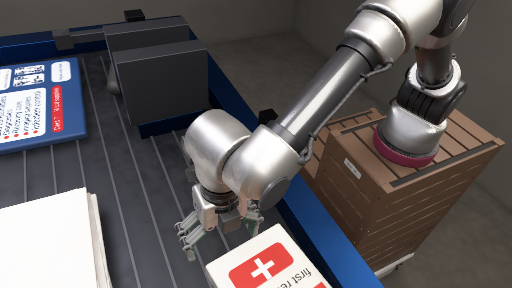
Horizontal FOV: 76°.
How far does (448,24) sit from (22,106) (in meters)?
1.155

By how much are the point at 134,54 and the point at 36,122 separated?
402mm

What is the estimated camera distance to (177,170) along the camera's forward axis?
94.2 cm

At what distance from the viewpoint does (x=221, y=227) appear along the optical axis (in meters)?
0.522

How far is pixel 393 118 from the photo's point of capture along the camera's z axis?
2.989ft

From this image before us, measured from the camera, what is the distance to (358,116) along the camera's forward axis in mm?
1471

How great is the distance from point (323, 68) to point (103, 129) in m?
0.832

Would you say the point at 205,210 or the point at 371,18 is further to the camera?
the point at 205,210

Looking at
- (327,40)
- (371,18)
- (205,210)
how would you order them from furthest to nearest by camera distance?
1. (327,40)
2. (205,210)
3. (371,18)

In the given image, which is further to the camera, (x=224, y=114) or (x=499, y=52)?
(x=499, y=52)

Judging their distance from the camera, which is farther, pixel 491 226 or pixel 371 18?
pixel 491 226

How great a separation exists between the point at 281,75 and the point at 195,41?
1.938 m

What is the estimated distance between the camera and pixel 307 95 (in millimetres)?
416

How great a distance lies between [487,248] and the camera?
5.751 ft

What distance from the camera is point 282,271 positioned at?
2.308 ft

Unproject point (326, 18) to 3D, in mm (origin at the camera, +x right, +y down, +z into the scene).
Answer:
(626, -1114, 2937)

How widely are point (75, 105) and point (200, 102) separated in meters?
0.408

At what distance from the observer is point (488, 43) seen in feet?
5.906

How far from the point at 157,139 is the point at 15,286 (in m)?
0.517

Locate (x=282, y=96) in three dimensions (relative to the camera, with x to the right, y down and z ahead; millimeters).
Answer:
(208, -372, 2594)

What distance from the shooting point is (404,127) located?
0.894m

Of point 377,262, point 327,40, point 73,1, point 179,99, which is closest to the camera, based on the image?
point 179,99

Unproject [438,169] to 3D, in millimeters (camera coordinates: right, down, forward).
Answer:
(517, 72, 938)
